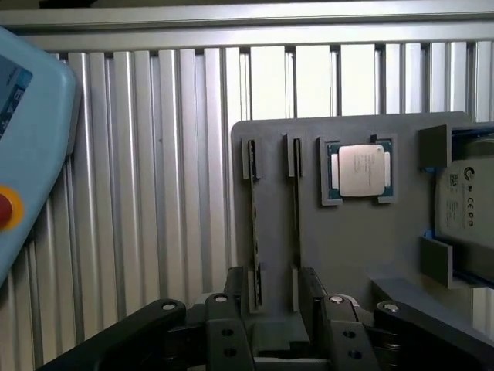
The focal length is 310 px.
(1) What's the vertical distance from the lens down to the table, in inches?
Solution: approximately 11 inches
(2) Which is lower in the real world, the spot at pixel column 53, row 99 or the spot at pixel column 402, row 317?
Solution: the spot at pixel column 53, row 99
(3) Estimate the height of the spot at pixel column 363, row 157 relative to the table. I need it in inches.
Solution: approximately 1 inch
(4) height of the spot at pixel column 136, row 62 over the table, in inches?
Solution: approximately 0 inches
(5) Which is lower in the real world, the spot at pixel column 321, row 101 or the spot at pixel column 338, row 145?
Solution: the spot at pixel column 321, row 101
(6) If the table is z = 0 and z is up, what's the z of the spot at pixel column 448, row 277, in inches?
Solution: approximately 2 inches
